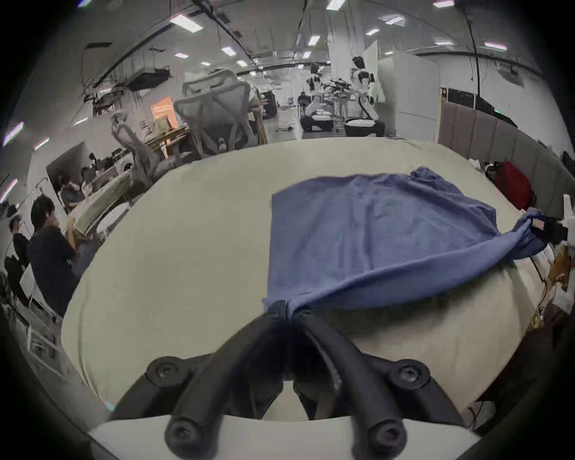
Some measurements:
- What's the range from the camera to the spot at pixel (x=268, y=207)?
- approximately 41.8 cm
- What distance is the spot at pixel (x=227, y=185) from the camera at?
- approximately 56.0 cm
- Tell me if the spot at pixel (x=296, y=155) is nearer to the camera than 30 cm. Yes or no?
- no
- How far does the camera sit from the spot at pixel (x=415, y=172)?
- approximately 42.9 cm
